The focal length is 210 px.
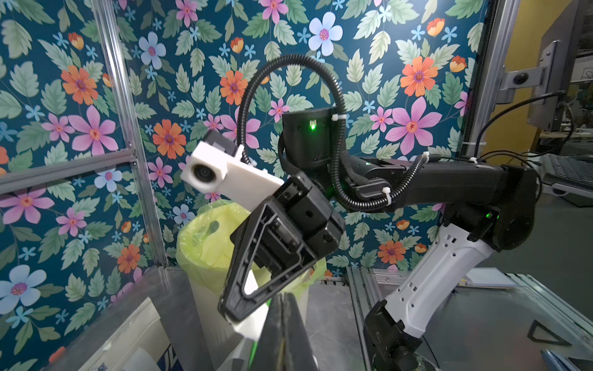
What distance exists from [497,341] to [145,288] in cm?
100.6

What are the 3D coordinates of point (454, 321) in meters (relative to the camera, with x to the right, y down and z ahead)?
(0.455, 0.339, 0.560)

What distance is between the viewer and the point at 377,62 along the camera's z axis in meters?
0.553

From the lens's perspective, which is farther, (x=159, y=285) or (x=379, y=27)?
(x=159, y=285)

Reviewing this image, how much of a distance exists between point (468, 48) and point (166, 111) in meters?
0.858

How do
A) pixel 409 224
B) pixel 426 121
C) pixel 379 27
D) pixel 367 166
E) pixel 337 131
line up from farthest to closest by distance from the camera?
1. pixel 409 224
2. pixel 426 121
3. pixel 379 27
4. pixel 367 166
5. pixel 337 131

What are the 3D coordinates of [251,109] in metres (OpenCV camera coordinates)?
(-0.106, -0.220, 0.631)

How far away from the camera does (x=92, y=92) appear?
575 millimetres

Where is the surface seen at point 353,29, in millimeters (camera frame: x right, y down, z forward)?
(175, -383, 538)

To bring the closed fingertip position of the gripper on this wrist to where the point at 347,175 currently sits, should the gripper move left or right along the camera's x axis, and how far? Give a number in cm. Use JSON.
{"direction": "right", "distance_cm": 7.4}

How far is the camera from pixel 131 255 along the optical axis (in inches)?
27.90

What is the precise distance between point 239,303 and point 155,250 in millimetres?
820

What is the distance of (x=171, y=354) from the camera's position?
0.320 metres

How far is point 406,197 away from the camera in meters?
0.275

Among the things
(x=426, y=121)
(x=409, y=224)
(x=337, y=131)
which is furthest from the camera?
(x=409, y=224)

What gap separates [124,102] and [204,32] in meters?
0.322

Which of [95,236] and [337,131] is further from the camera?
[95,236]

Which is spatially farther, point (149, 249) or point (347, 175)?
point (149, 249)

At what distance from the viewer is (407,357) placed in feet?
1.187

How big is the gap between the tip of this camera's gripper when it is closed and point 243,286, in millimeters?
60

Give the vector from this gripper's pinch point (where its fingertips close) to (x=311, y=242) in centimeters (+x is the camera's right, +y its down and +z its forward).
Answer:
(2.2, -0.5, 8.4)

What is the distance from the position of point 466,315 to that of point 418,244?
0.205m

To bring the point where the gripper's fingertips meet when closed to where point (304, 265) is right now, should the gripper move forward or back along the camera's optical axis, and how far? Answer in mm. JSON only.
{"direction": "forward", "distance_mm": 84}

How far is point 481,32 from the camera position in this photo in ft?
1.660

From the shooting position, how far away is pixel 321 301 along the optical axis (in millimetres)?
635

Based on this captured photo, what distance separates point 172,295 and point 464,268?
75.7 cm

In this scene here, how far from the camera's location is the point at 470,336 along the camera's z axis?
20.53 inches
